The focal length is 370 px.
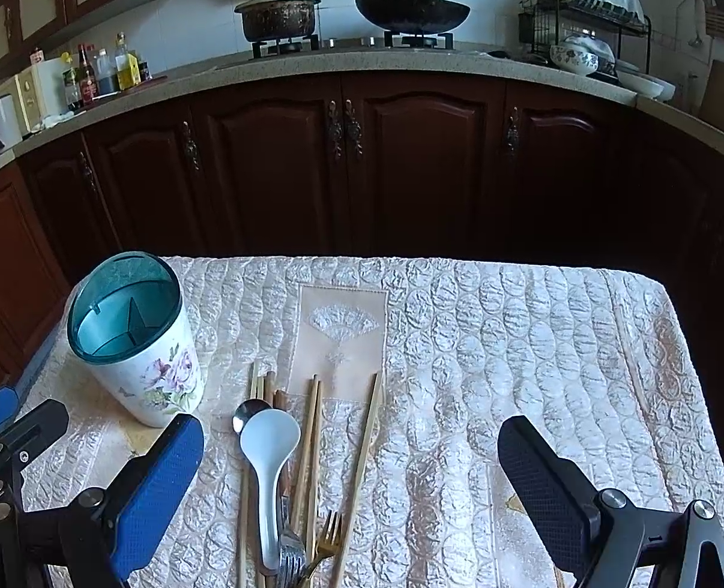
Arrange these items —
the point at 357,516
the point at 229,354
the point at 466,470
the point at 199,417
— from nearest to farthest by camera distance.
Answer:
the point at 357,516 → the point at 466,470 → the point at 199,417 → the point at 229,354

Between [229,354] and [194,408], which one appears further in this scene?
[229,354]

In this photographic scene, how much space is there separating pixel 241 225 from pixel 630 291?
966mm

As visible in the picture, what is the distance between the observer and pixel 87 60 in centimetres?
89.3

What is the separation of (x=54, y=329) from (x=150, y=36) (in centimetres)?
127.1

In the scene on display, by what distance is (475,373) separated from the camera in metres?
0.361

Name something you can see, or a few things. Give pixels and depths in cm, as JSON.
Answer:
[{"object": "chopsticks", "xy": [306, 466], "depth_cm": 29.0}, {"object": "forks", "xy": [301, 557], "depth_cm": 22.1}]

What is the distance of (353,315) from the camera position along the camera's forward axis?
0.408 metres

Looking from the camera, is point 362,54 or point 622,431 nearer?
point 622,431

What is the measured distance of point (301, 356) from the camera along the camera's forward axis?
384mm

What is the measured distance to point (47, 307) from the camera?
1068mm

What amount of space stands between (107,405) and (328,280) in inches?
11.61

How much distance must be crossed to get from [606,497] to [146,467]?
114 mm

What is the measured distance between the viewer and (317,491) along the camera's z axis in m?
0.272

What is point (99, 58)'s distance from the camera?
90.8 cm

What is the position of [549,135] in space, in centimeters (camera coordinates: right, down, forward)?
(48.4, -41.5, 80.8)

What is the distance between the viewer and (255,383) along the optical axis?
35.6cm

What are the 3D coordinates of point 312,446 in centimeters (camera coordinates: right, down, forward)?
(-4.3, 13.4, 30.5)
